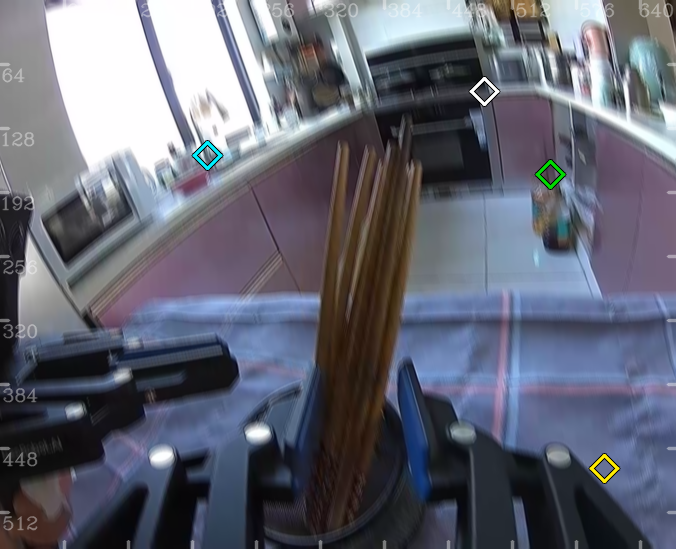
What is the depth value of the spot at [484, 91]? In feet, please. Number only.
5.6
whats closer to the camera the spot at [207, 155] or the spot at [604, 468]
spot at [604, 468]
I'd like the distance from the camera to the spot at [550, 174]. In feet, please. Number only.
5.9
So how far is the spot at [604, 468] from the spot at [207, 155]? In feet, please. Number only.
5.9
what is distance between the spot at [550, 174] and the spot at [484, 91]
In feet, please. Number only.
2.4
